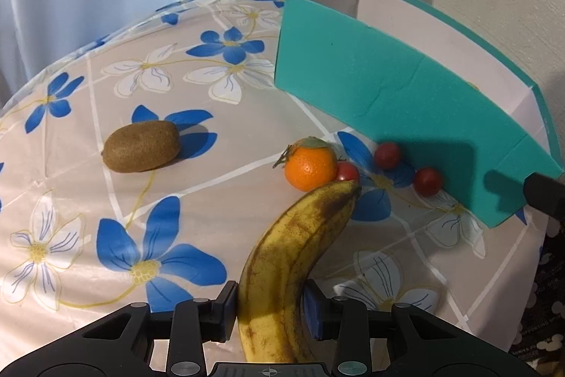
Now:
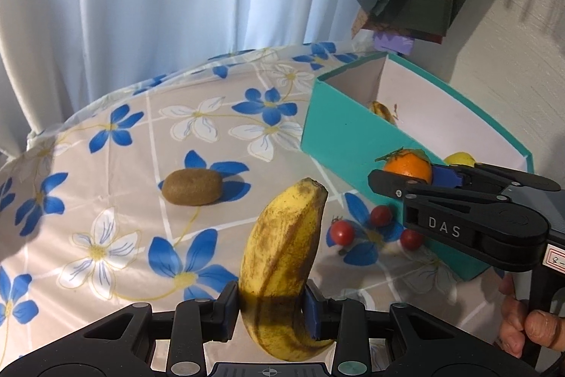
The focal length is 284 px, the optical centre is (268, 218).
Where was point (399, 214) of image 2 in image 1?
[408, 152]
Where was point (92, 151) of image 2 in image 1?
[28, 131]
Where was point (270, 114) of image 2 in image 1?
[232, 53]
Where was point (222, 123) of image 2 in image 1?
[175, 70]
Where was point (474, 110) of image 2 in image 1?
[470, 36]
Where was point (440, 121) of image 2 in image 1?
[432, 50]
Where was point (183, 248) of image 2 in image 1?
[138, 228]
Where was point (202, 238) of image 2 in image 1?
[160, 211]
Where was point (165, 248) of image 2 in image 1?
[116, 233]
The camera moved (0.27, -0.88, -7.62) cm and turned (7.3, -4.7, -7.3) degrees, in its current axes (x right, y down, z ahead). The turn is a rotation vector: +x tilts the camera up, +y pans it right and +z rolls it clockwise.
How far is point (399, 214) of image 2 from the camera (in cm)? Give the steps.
Match in image 1: (408, 152)
Lens distortion: too large to triangulate
Estimated depth ≈ 31.3 cm
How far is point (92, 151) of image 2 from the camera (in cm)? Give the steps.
Match in image 1: (28, 131)
Lens distortion: too large to triangulate
Estimated depth ≈ 35.1 cm
